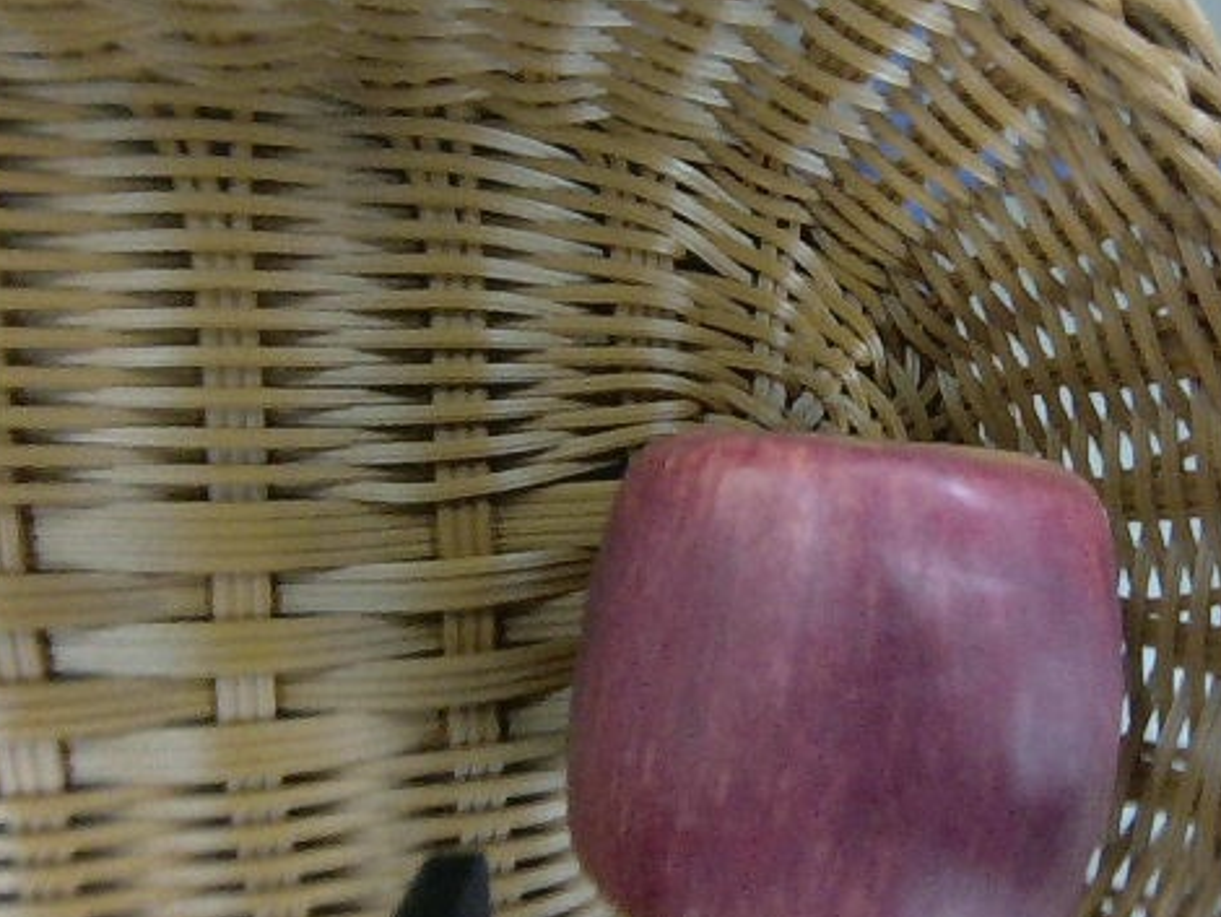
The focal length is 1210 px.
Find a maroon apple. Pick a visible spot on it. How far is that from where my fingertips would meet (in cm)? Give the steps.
Where the fingertips would meet: at (850, 871), depth ≈ 16.0 cm
Maroon apple: at (850, 676), depth ≈ 14.3 cm
Ahead = object depth - fingertip depth = 14.3 - 16.0 = -1.7 cm
Right of the fingertips ≈ -0.1 cm
Down from the fingertips ≈ -2.9 cm
Total distance = sqrt(ahead^2 + right^2 + down^2) = sqrt((-1.7)^2 + (-0.1)^2 + (-2.9)^2) = 3.4 cm
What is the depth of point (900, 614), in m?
0.14
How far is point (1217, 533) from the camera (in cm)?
18.8
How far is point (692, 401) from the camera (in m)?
0.21
